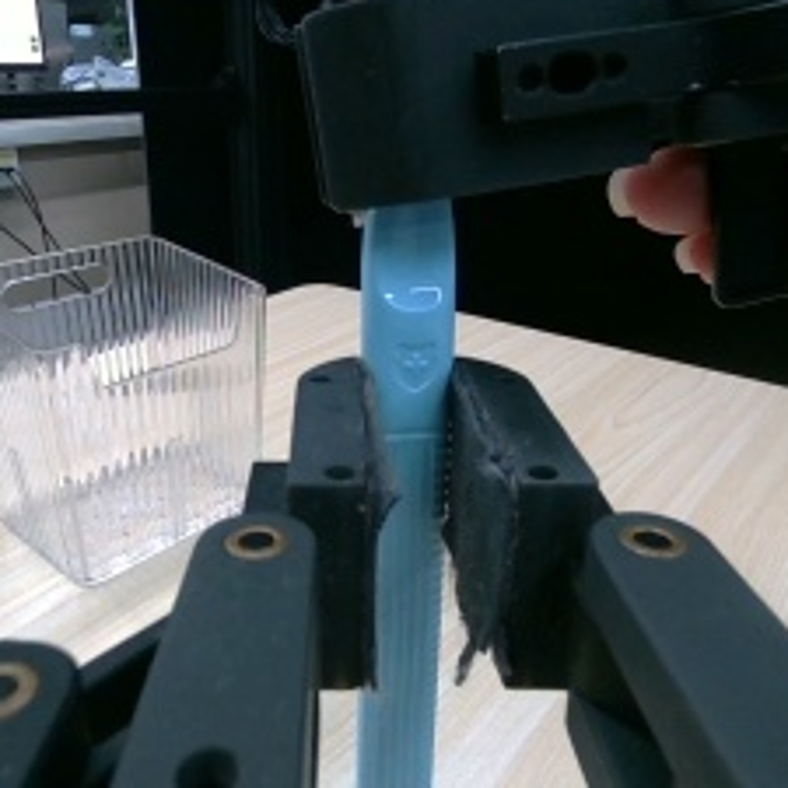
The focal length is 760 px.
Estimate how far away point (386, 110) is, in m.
0.08
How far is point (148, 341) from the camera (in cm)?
38.1
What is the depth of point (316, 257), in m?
1.35
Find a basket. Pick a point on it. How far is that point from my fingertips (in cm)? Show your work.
Where the fingertips would meet: pixel (411, 419), depth ≈ 11.4 cm
Basket: pixel (106, 334), depth ≈ 37.0 cm
Forward = object depth - fingertip depth = 37.0 - 11.4 = 25.6 cm
Right of the fingertips ≈ -12.6 cm
Down from the fingertips ≈ -2.4 cm
Straight-line distance = √(forward² + right² + down²) = √(25.6² + (-12.6)² + (-2.4)²) = 28.6 cm
